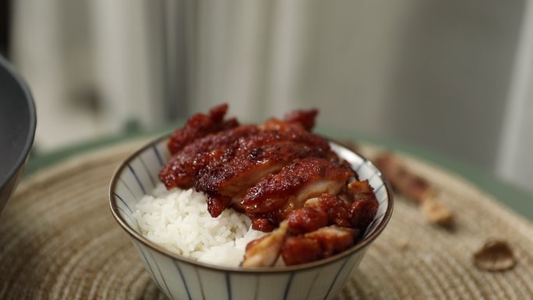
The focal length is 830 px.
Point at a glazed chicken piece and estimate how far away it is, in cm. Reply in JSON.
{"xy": [258, 163], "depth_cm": 34.7}
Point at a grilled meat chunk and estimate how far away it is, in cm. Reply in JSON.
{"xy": [294, 188], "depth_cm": 33.8}
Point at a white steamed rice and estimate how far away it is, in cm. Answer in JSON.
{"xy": [194, 227], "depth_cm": 34.2}
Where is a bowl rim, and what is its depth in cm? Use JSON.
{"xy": [239, 269], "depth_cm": 31.0}
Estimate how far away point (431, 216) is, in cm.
44.5
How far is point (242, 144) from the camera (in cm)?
36.7
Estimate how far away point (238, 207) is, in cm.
35.1
